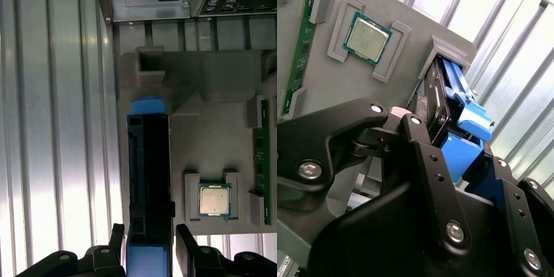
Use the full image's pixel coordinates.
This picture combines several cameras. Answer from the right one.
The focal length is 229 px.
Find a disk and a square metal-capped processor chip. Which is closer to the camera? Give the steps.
Disk: pixel (467, 124), depth ≈ 10.3 cm
Square metal-capped processor chip: pixel (366, 34), depth ≈ 21.5 cm
Comparison: 10.3 < 21.5
Closer: disk
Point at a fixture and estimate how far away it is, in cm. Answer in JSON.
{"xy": [320, 86], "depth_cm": 25.5}
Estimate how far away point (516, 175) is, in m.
0.332
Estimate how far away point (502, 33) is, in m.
0.234
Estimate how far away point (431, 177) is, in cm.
7.8
